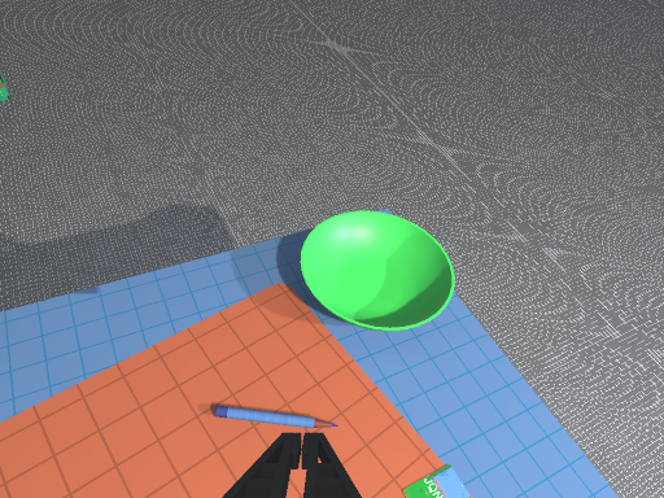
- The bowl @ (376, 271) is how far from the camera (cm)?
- The range from the camera to the bowl @ (376, 271) is 59.6 centimeters.
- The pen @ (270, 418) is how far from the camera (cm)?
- The range from the camera to the pen @ (270, 418) is 44.9 centimeters.
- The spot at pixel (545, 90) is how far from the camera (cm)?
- The range from the camera to the spot at pixel (545, 90) is 262.0 centimeters.
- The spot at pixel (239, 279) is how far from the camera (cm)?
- The range from the camera to the spot at pixel (239, 279) is 56.6 centimeters.
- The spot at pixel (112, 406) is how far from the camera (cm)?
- The range from the camera to the spot at pixel (112, 406) is 44.7 centimeters.
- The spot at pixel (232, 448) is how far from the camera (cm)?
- The range from the camera to the spot at pixel (232, 448) is 43.6 centimeters.
